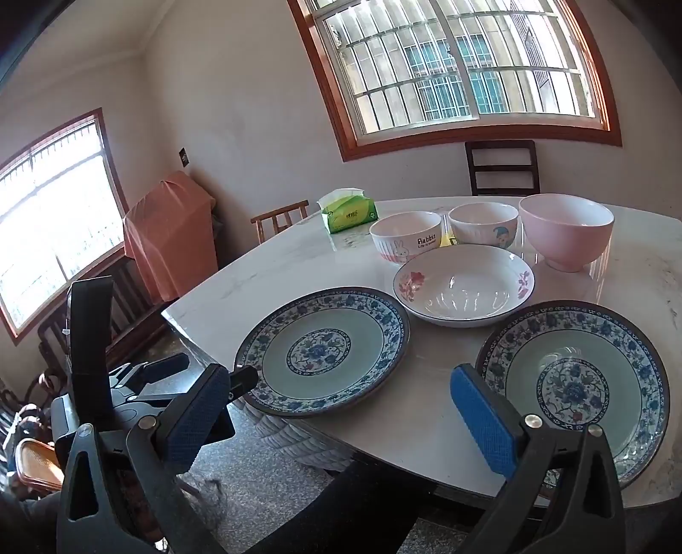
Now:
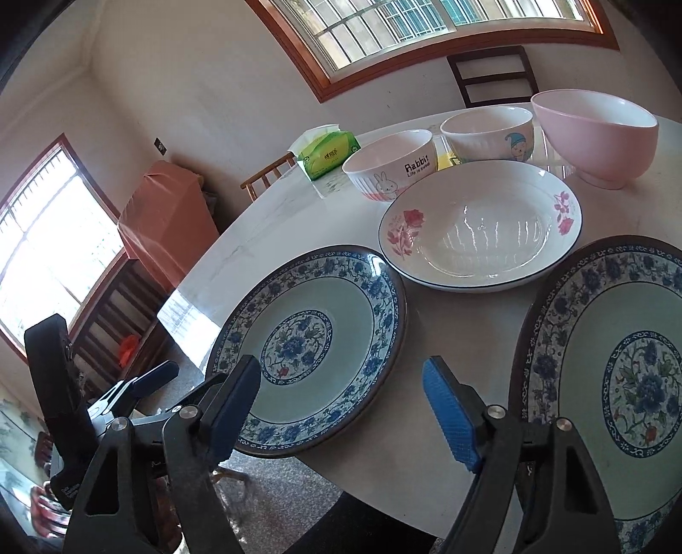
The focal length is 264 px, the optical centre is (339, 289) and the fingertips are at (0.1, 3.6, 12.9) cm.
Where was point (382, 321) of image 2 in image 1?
[390, 339]
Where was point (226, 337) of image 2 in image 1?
[255, 337]
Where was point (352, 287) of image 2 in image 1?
[367, 317]
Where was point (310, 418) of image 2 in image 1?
[333, 395]
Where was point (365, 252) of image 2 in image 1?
[380, 295]
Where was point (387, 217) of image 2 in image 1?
[399, 274]
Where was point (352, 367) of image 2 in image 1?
[366, 365]
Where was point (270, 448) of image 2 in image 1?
[302, 412]
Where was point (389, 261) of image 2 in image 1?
[400, 301]
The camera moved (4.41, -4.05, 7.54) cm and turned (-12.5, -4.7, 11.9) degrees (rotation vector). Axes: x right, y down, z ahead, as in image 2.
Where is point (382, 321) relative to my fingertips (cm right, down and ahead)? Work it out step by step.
Same point in image 1: (390, 339)
Lens distortion: small
With the camera's turn undone = (390, 339) rotated by (12.5, 4.7, -11.9) degrees = (415, 268)
Shift in y = 268 − 321 = -53 px
Pixels from centre = 268 − 289 = -21 px
Depth = (focal length × move down − pixels from centre × move ahead) ÷ shift = (264 × (-4.05) − (-21) × 7.54) ÷ (-53) = (-1069.2 − (-158.34)) ÷ (-53) = -910.86 ÷ (-53) = 17.2 cm
Right of the camera = (x − centre x) × depth ÷ focal length = (382 − 339) × 17.2 ÷ 264 = 2.8 cm
Down from the camera = (y − centre y) × depth ÷ focal length = (321 − 289) × 17.2 ÷ 264 = 2.1 cm
Offset = (right, down, depth) − fingertips = (2.8, 2.1, 17.2) − (0.1, 3.6, 12.9) = (2.7, -1.5, 4.3) cm
Between the fingers? no
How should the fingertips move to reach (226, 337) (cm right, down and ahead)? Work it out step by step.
Same point in image 1: (255, 337)
Lens distortion: too large to triangulate
Estimated depth ≈ 24.7 cm
Right of the camera ≈ -11.5 cm
Down from the camera ≈ 4.8 cm
Offset = (right, down, depth) − fingertips = (-11.5, 4.8, 24.7) − (0.1, 3.6, 12.9) = (-11.6, 1.2, 11.8) cm
Between the fingers? no
